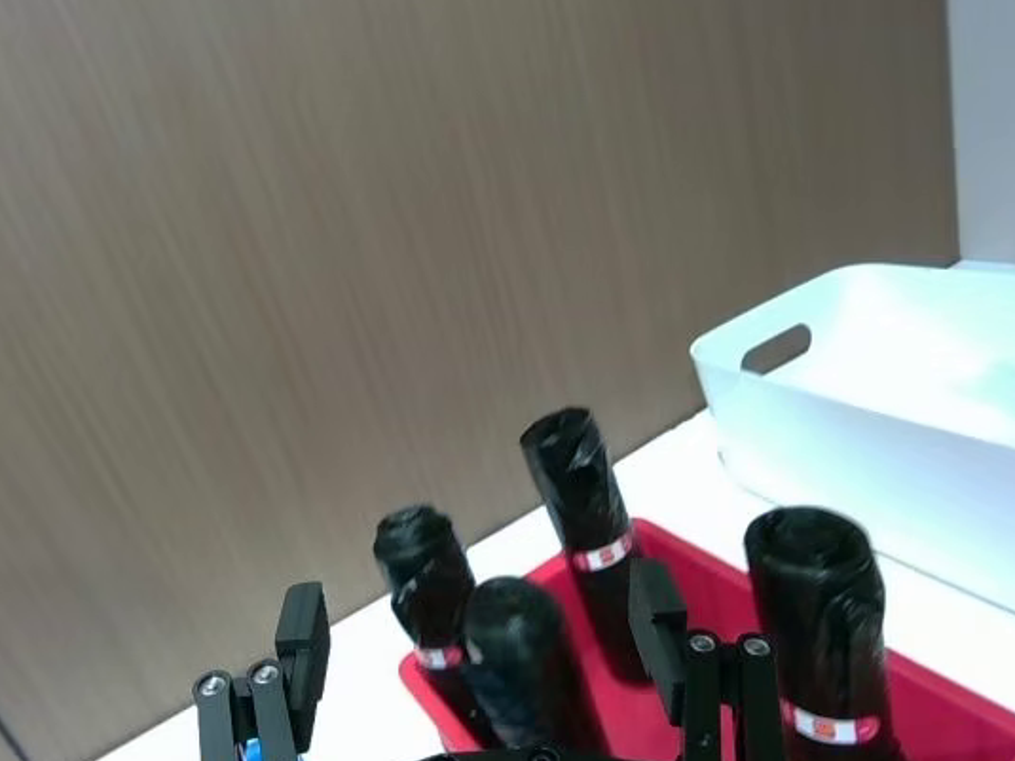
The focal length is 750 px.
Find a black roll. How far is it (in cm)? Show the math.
Position in the image: (526, 678)
Edge pixels: (475, 691), (576, 656)
Apparent size = √((576 − 475)² + (691 − 656)²) = 107 px
Actual size ≈ 4.0 cm
Distance = focal length × actual size ÷ apparent size = 750 × 4.0 ÷ 107 = 28.0 cm
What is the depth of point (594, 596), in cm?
40.6
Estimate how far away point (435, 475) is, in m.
0.58
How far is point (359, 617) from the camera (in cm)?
56.6
